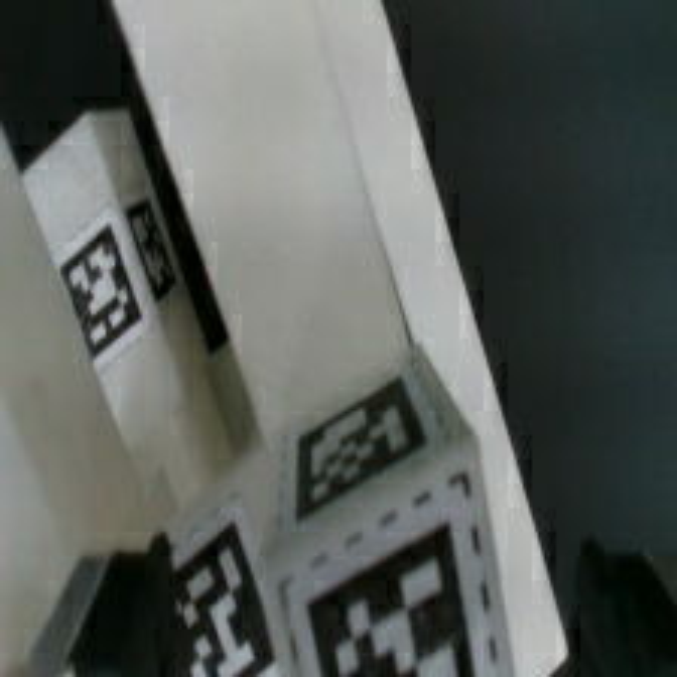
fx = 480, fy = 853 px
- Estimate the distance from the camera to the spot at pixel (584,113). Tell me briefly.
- Looks like 0.184 m.
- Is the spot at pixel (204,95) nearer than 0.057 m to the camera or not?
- No.
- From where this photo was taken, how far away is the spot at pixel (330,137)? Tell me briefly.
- Its depth is about 0.083 m.
